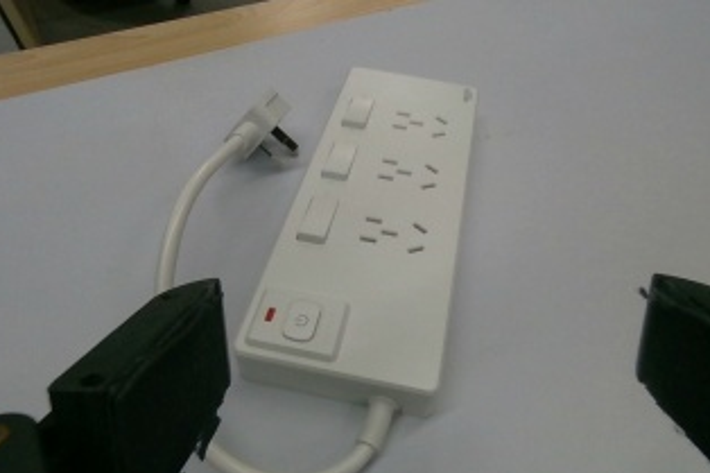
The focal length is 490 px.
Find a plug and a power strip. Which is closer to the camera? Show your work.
Plug: at (261, 118), depth ≈ 26.9 cm
Power strip: at (342, 338), depth ≈ 20.5 cm
Depths: 20.5 < 26.9
Answer: power strip
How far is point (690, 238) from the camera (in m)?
0.286
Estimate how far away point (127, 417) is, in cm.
6.3
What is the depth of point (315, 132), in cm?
31.9
